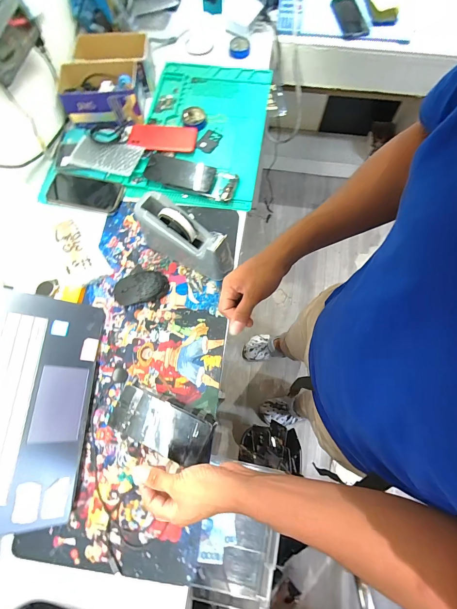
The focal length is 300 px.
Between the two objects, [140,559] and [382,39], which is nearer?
[140,559]

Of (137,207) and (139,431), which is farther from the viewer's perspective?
(137,207)

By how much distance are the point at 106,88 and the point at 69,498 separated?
2.892 ft

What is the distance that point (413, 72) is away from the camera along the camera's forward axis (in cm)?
93.2

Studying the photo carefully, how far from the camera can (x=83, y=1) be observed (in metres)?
0.737

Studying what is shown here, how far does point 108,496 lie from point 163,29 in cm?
126.4

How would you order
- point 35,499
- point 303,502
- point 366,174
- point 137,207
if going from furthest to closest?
point 137,207, point 35,499, point 366,174, point 303,502

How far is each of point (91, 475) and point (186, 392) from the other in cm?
20.7

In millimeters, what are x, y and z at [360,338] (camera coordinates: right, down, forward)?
(123, 32, 277)

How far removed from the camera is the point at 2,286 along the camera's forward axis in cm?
49.2

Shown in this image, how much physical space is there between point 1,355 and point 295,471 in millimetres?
878

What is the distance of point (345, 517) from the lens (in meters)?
0.304

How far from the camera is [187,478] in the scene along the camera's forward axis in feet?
1.171

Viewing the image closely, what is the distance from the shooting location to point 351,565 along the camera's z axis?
0.959ft

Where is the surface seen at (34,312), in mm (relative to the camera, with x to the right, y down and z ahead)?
(-334, 15, 507)

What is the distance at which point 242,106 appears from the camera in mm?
769

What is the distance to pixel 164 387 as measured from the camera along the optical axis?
1.799ft

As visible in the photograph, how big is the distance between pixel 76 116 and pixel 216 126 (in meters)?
0.350

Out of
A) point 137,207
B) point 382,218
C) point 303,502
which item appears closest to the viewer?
point 303,502

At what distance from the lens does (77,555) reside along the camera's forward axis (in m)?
0.467

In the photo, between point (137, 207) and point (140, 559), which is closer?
point (140, 559)

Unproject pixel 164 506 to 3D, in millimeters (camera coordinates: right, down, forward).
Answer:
(-81, 257, 375)

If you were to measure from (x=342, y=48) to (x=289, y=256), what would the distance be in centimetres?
85.1
